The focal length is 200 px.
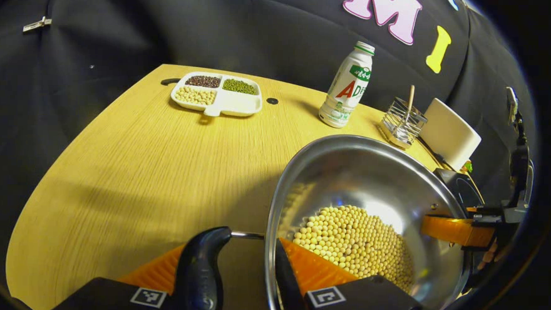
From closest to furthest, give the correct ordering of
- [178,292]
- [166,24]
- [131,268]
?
[178,292], [131,268], [166,24]

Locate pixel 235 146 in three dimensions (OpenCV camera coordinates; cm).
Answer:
(-5.1, -1.3, 25.6)

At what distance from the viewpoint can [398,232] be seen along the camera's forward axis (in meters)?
0.213

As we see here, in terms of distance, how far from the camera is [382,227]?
0.703 ft

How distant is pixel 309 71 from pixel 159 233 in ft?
2.076

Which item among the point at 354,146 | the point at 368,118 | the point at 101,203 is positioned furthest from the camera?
the point at 368,118

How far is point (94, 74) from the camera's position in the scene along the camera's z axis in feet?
1.172

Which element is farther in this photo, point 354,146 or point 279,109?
point 279,109

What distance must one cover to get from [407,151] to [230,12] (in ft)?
2.038

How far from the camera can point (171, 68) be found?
41.4cm

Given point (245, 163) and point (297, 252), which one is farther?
point (245, 163)

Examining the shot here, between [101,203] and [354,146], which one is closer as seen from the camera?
[101,203]

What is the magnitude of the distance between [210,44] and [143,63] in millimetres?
204

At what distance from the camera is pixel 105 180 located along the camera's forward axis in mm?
144

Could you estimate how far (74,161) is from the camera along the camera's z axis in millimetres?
137

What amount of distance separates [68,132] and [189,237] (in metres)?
0.649

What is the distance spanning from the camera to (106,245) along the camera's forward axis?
10.2 centimetres

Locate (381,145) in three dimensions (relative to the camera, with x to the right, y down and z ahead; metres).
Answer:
(0.132, -0.013, 0.225)

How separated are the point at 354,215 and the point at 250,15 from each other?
1.910 feet

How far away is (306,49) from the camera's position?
54.0 centimetres

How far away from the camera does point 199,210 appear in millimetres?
167

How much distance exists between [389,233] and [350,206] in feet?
0.239

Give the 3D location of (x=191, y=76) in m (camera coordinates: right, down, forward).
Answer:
(-0.165, -0.187, 0.356)
